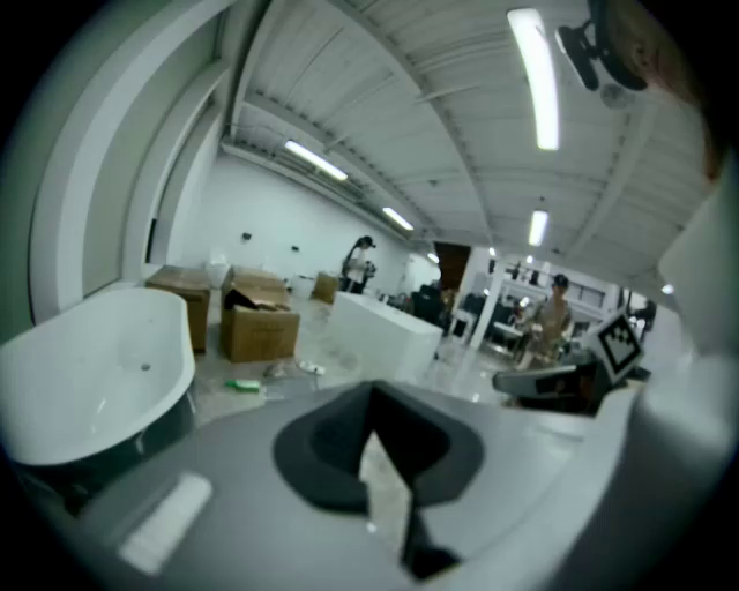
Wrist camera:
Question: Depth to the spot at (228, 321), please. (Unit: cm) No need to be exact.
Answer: 115 centimeters

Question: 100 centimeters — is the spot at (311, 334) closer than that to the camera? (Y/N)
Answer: N

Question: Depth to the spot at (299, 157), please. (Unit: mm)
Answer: 2769 millimeters

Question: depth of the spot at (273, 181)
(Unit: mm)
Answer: 2949 millimeters

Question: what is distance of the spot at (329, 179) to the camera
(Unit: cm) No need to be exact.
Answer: 323 centimeters

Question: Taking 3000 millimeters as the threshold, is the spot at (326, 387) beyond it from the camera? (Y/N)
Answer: N

